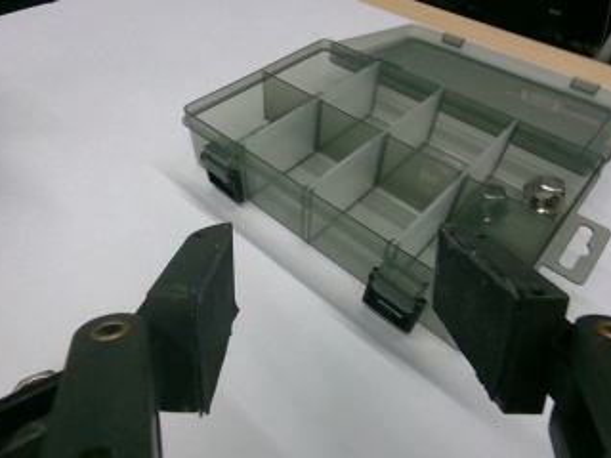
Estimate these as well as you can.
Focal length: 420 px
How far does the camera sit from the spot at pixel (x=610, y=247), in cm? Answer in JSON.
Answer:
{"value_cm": 23.5}
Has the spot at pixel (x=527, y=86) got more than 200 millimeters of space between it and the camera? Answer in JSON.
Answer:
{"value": true}
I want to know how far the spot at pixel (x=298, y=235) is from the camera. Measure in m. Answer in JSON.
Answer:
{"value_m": 0.231}
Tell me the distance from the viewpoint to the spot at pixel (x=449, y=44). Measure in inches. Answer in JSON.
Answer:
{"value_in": 14.9}
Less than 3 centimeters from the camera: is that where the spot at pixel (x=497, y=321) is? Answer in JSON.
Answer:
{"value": false}
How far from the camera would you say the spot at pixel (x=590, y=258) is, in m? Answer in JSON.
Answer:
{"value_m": 0.182}
